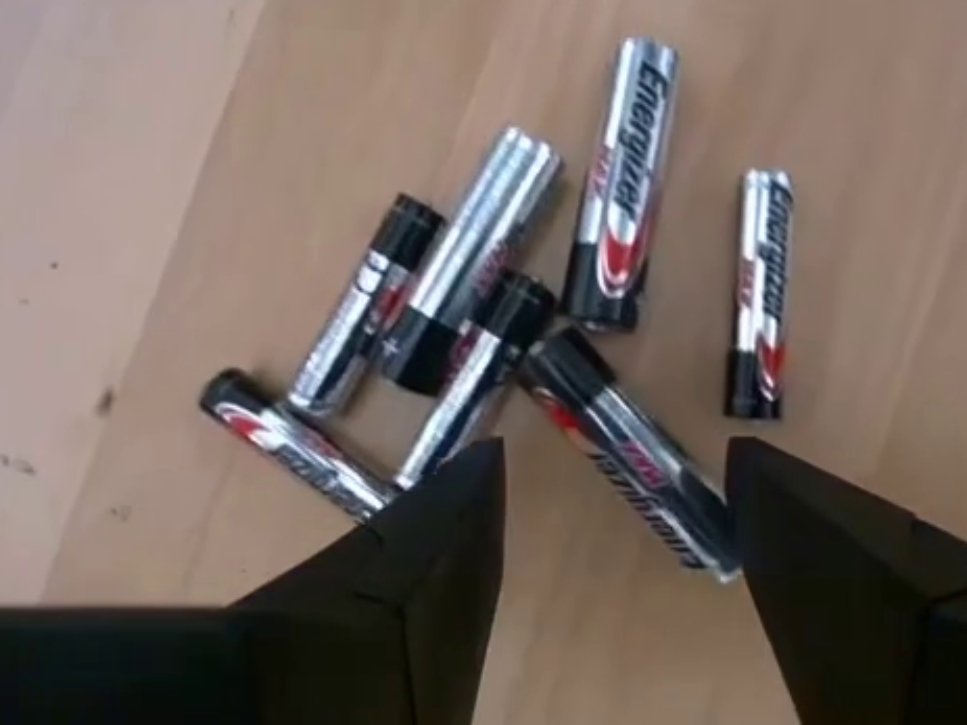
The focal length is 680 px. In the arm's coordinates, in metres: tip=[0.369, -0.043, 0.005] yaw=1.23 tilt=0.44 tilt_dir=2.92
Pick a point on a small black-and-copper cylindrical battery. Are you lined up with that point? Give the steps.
Small black-and-copper cylindrical battery: at (755, 362)
Going straight down, the gripper lands at: (620, 471)
Offset right in the image ≈ 0.022 m
Offset up in the image ≈ 0.018 m
Image right, in the arm's axes = (cos(yaw), sin(yaw)) = (cos(1.23), sin(1.23)) = (0.334, 0.942)
Image up, in the arm's axes = (-sin(yaw), cos(yaw)) = (-0.942, 0.334)
Move = offset right · image right + offset up · image up = 0.022 · (0.334, 0.942) + 0.018 · (-0.942, 0.334) = (-0.010, 0.027) m
New position = tip + move = (0.369, -0.043) + (-0.010, 0.027) = (0.359, -0.016) m
Distance to move = √((-0.010)² + 0.027²) = 0.029 m
Lined up (within 0.02 m)? 0.029 ≥ 0.02, so no
